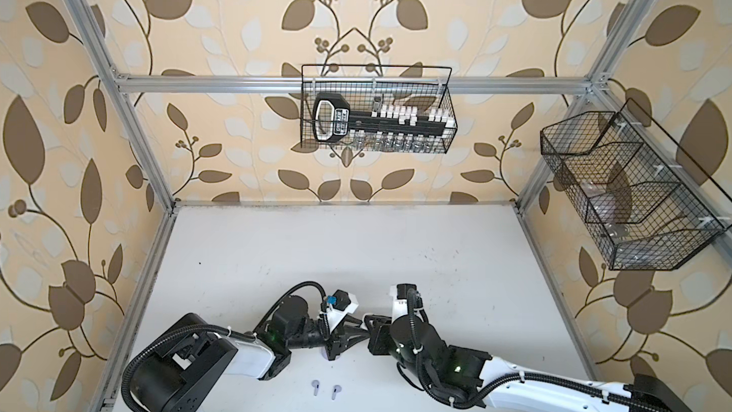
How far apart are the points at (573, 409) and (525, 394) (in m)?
0.057
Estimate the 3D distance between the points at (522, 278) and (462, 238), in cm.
20.0
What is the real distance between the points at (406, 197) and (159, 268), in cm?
80.2
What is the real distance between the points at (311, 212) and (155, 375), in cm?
81.4
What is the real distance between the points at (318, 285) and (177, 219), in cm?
65.0
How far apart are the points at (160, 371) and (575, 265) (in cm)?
105.3
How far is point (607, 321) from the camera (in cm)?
90.8
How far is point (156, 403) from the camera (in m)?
0.457
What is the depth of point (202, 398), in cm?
49.4
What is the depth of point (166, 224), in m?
1.243
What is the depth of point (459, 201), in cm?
125.8
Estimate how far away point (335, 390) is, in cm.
84.3
